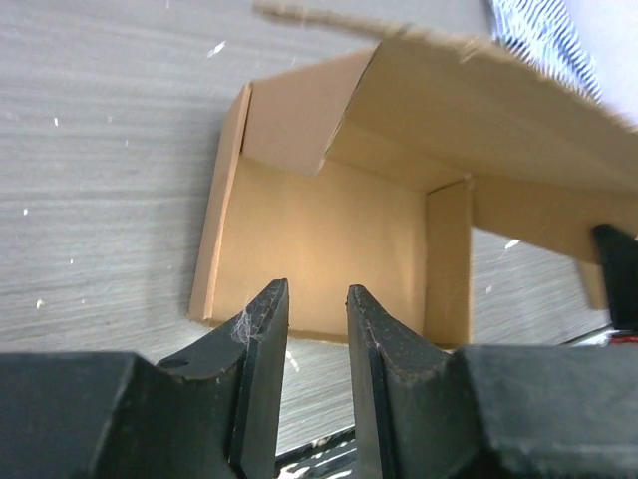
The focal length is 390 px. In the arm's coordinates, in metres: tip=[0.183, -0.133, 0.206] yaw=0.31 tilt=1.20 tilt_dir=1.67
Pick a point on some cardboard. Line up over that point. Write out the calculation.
Cardboard: pixel (362, 162)
Spot straight below the gripper: (210, 312)
Offset right in the picture: about 0.149 m
Offset up in the picture: about 0.163 m
Picture right, in the arm's axes = (cos(yaw), sin(yaw)) = (cos(0.31), sin(0.31)) = (0.952, 0.305)
Picture up, in the arm's axes = (-sin(yaw), cos(yaw)) = (-0.305, 0.952)
Move = offset right * picture right + offset up * picture up = 0.149 * (0.952, 0.305) + 0.163 * (-0.305, 0.952) = (0.092, 0.201) m
Goal = tip + move = (0.183, -0.133) + (0.092, 0.201) = (0.275, 0.068) m
Length of the move = sqrt(0.092^2 + 0.201^2) = 0.221 m
Lined up before moving (within 0.02 m)? 0.221 >= 0.02, so no
